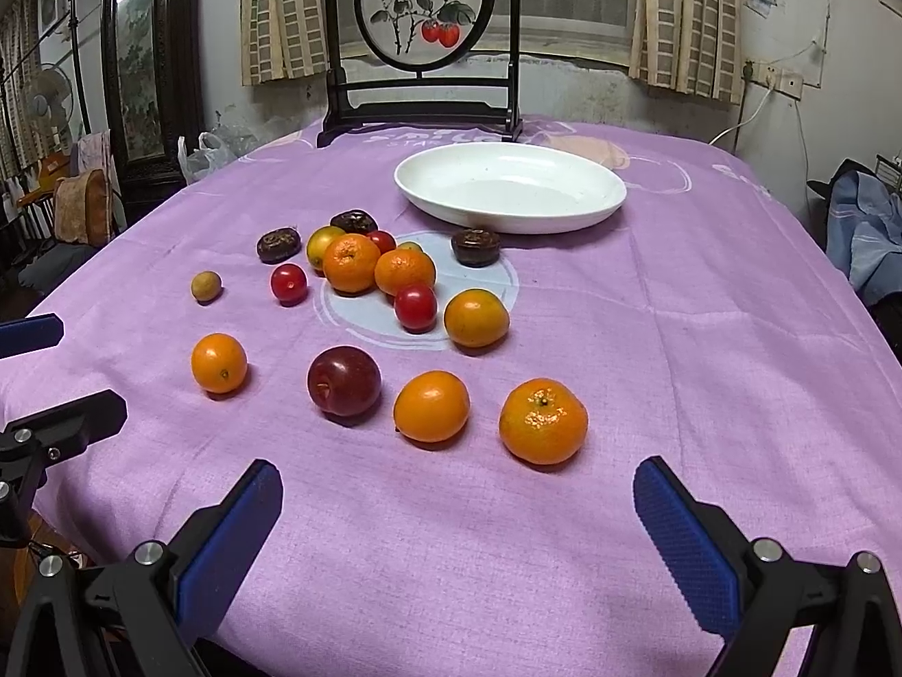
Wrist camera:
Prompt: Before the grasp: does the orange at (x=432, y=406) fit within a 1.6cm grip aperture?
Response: No.

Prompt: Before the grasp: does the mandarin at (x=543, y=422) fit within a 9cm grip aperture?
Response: Yes.

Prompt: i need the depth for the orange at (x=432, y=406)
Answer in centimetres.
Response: 20.0cm.

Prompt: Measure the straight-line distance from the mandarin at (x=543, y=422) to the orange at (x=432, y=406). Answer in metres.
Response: 0.053m.

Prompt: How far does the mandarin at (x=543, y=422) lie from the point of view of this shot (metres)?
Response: 0.190m.

